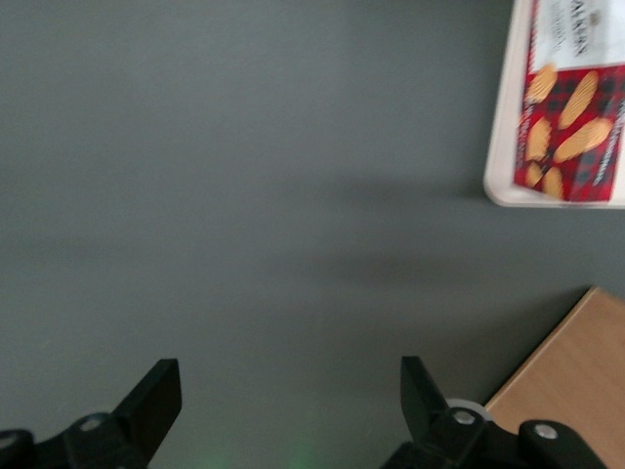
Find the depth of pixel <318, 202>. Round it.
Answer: Approx. 45 centimetres
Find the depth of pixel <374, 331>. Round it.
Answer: Approx. 51 centimetres
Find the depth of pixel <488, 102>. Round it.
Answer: Approx. 41 centimetres
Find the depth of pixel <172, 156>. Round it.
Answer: Approx. 43 centimetres
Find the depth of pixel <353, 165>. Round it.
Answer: Approx. 43 centimetres
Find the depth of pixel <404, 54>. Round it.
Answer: Approx. 39 centimetres
